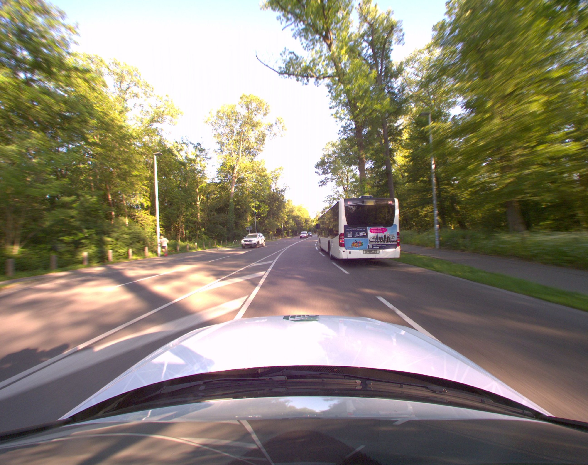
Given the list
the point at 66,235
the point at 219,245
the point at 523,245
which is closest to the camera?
the point at 523,245

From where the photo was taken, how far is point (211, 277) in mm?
8009

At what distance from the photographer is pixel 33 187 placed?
11.8 m

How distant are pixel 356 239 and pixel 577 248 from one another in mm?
6488

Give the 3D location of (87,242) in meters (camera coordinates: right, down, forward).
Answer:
(-13.26, 0.72, 13.83)

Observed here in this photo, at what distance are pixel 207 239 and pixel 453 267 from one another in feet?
113

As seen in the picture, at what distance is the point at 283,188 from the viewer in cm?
7002

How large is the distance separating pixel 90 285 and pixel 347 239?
8.89 meters

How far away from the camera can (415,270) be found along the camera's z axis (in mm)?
8317

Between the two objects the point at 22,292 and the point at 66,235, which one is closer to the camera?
the point at 22,292

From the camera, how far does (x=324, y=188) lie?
2730 inches

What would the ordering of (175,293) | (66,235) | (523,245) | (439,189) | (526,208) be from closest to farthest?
1. (175,293)
2. (523,245)
3. (66,235)
4. (526,208)
5. (439,189)

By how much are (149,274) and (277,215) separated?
5731cm

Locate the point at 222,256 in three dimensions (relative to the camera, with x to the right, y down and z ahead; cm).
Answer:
(-546, 181, 1583)

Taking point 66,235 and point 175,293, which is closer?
point 175,293

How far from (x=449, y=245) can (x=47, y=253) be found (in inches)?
921

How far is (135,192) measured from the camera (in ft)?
72.9

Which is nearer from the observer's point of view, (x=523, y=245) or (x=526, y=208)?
(x=523, y=245)

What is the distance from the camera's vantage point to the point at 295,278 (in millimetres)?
7504

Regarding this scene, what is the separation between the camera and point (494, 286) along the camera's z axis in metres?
5.64

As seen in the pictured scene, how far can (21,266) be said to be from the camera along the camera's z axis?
10.9 m

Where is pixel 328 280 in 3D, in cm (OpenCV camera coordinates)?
(99, 155, 709)

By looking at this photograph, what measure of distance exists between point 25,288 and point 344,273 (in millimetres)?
10893
